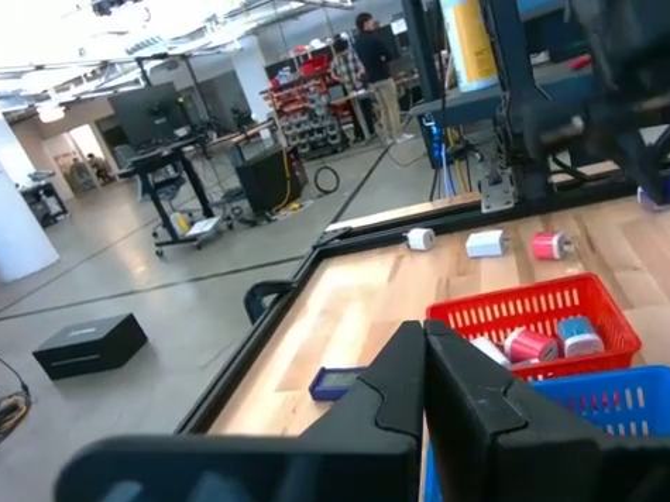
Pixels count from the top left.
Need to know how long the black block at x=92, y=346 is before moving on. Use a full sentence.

The object referred to as the black block at x=92, y=346 is roughly 0.63 m long.

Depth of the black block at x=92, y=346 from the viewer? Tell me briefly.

The depth at the black block at x=92, y=346 is 2.55 m.

